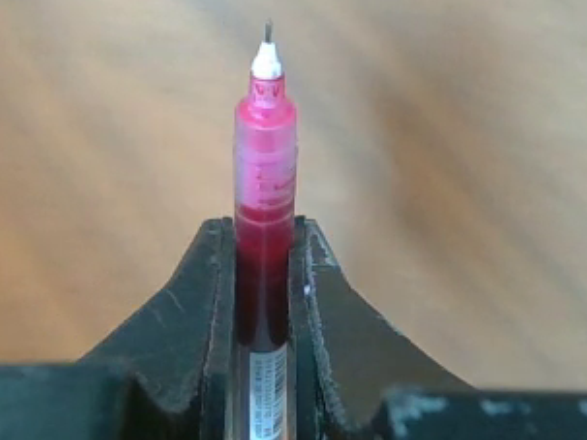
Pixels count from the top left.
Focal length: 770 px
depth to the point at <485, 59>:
22.2 centimetres
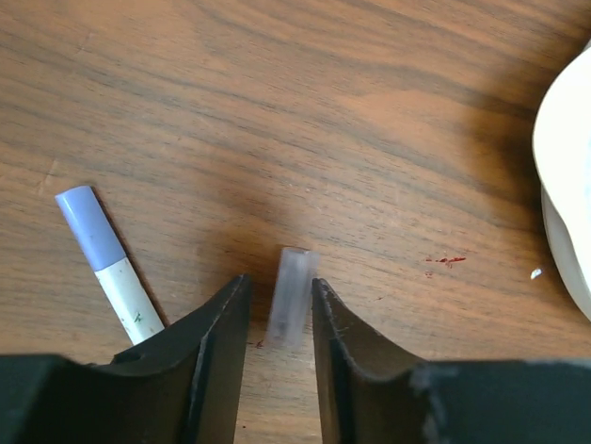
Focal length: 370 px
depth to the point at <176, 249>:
14.6 centimetres
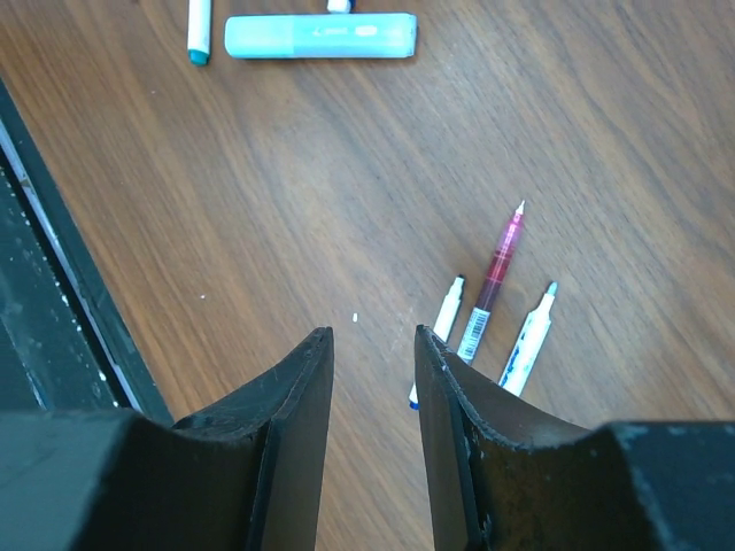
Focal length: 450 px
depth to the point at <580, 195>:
24.6 centimetres
